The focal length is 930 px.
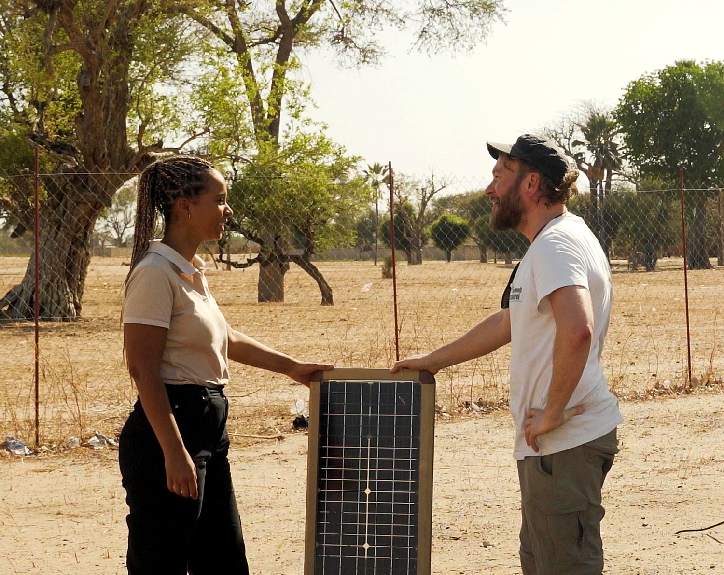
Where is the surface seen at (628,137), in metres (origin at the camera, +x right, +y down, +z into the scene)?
(15.82, -8.89, 55.09)

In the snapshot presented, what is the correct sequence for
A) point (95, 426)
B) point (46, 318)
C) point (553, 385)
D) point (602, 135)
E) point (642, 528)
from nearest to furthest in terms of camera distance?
1. point (553, 385)
2. point (642, 528)
3. point (95, 426)
4. point (46, 318)
5. point (602, 135)

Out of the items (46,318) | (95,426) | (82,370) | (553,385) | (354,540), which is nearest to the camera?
(553,385)

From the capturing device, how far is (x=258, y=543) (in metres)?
5.25

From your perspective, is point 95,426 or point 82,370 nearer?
point 95,426

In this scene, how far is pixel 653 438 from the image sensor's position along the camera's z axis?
25.6 ft

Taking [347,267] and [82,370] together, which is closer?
[82,370]

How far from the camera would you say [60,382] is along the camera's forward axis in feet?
33.4

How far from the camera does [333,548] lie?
3.44 meters

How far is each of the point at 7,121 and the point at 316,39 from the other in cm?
1204

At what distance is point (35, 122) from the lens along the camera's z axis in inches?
913

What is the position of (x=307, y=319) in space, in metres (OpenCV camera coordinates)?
(-1.18, 0.71, 20.22)

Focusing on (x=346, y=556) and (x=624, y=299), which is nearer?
(x=346, y=556)

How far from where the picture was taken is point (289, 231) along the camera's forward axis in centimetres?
2319

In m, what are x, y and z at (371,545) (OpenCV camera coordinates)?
(0.03, 0.95, 3.41)

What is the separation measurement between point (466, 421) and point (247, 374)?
166 inches

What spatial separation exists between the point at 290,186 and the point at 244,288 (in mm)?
9045

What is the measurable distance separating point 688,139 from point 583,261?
2150 inches

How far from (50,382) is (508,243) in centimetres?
1928

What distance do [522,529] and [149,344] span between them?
1.41 metres

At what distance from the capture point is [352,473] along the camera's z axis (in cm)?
345

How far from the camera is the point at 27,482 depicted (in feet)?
22.2

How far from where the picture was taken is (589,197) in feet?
82.5
